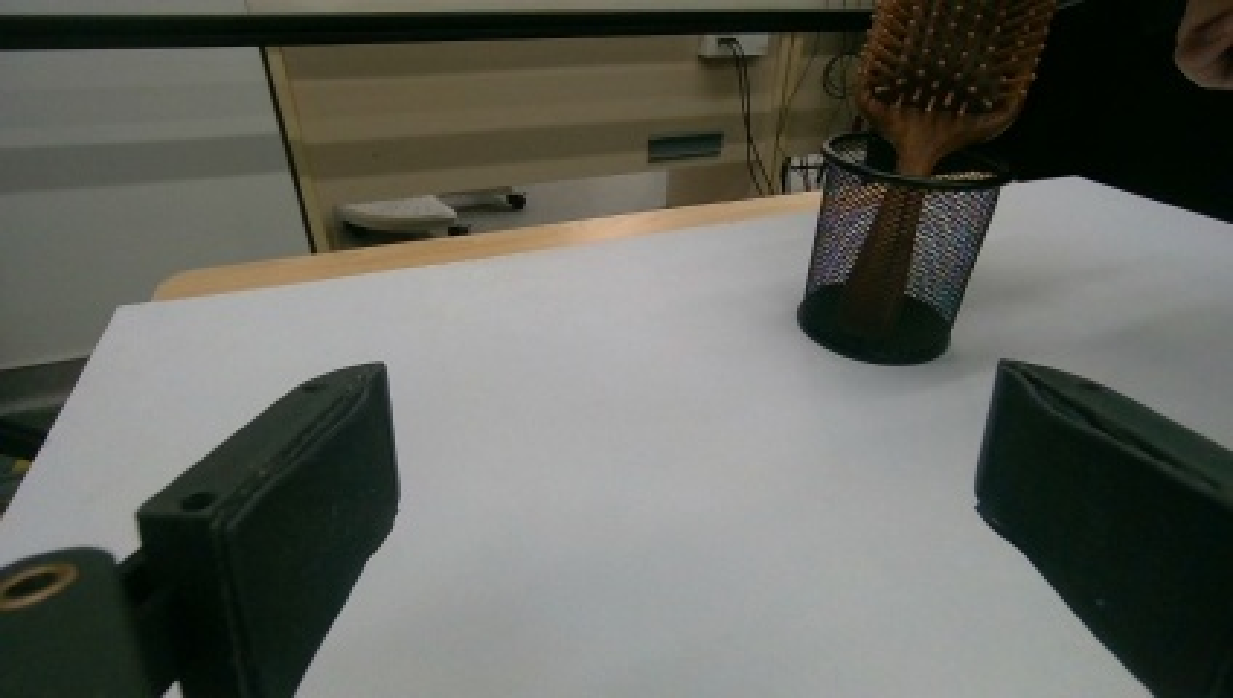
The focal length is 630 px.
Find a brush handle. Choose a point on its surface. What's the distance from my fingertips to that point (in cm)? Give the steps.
Where the fingertips would meet: at (671, 390), depth ~ 11.4 cm
Brush handle: at (870, 303), depth ~ 31.9 cm
Ahead = object depth - fingertip depth = 31.9 - 11.4 = 20.5 cm
Right of the fingertips ~ 11.9 cm
Down from the fingertips ~ -3.0 cm
Straight-line distance = sqrt(ahead**2 + right**2 + down**2) = sqrt(20.5**2 + 11.9**2 + (-3.0)**2) = 23.9 cm
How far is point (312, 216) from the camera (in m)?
1.321
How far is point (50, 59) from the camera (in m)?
1.031
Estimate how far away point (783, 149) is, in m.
1.699
